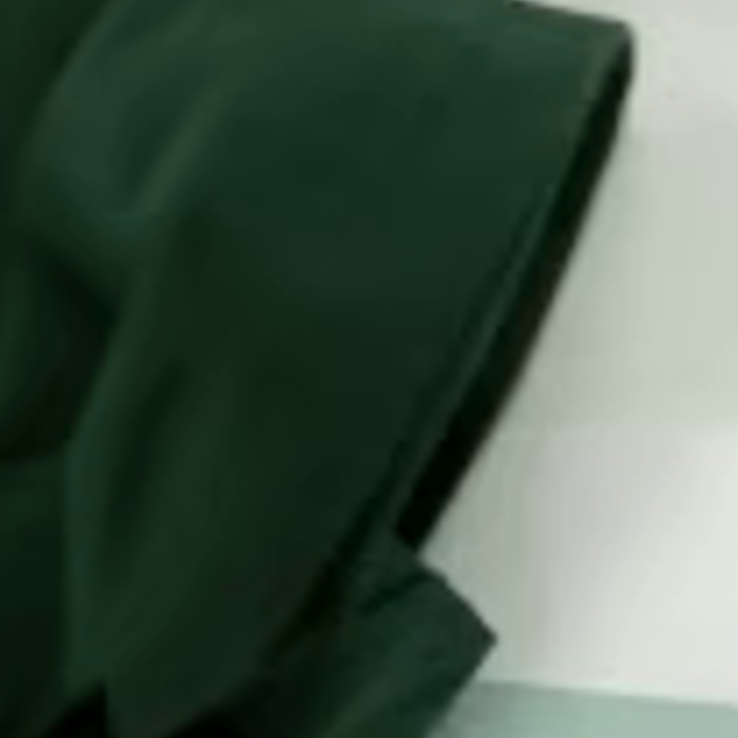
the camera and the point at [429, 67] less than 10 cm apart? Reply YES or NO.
NO.
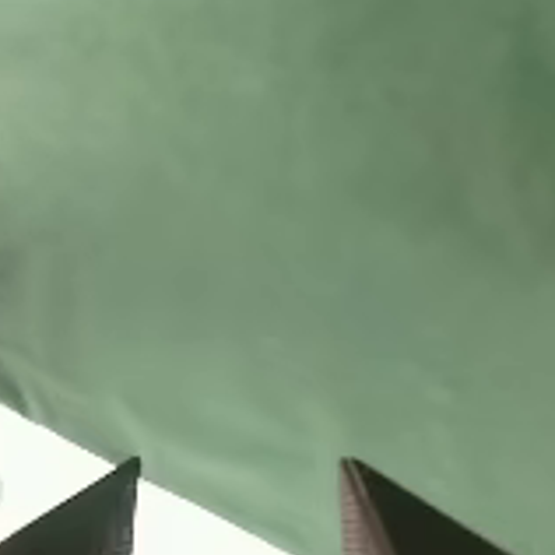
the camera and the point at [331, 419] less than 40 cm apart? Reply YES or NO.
YES.
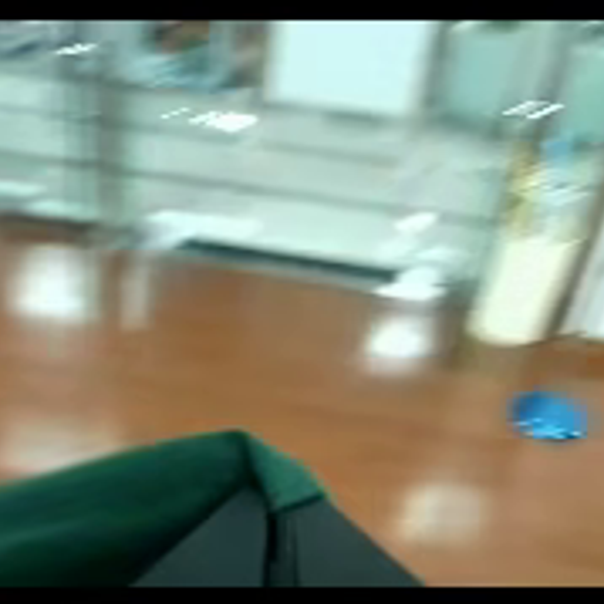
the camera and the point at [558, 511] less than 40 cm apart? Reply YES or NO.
NO.
